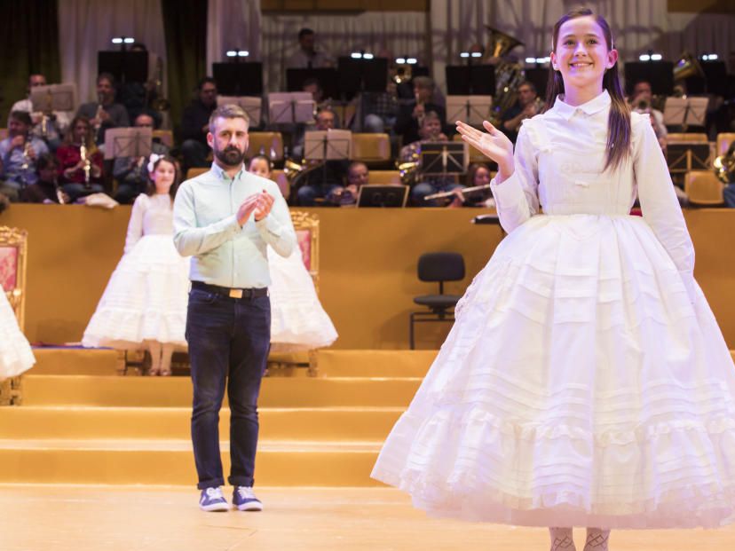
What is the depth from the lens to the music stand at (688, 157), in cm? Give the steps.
Opposite edges: (665, 157), (712, 157)
Physical span across the line of sight ≈ 38.8 cm
Apparent span = 712 - 665 = 47 px
Focal length ≈ 1210 px
Distance = focal length × physical span / apparent span = 1210 × 38.8 / 47 = 998.9 cm
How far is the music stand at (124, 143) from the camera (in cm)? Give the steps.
Opposite edges: (104, 144), (152, 141)
Physical span across the line of sight ≈ 40.7 cm
Apparent span = √((152 - 104)² + (144 - 141)²) = 48 px
Distance = focal length × physical span / apparent span = 1210 × 40.7 / 48 = 1026.0 cm
